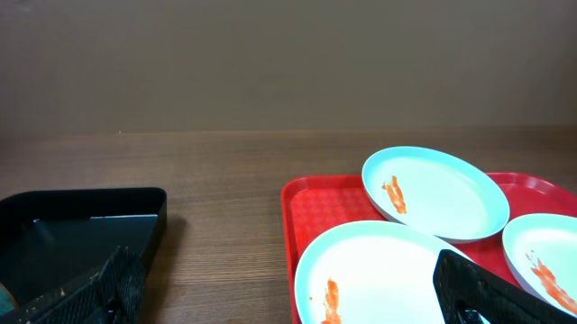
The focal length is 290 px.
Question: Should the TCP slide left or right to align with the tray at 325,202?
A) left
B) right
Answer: B) right

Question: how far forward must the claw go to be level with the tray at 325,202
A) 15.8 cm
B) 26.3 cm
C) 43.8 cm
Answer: B) 26.3 cm

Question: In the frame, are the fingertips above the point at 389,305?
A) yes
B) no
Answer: A) yes

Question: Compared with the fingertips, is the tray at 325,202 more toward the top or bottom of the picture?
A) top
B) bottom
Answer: A) top

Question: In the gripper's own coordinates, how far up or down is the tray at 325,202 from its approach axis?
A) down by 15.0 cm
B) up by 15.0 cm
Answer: A) down by 15.0 cm

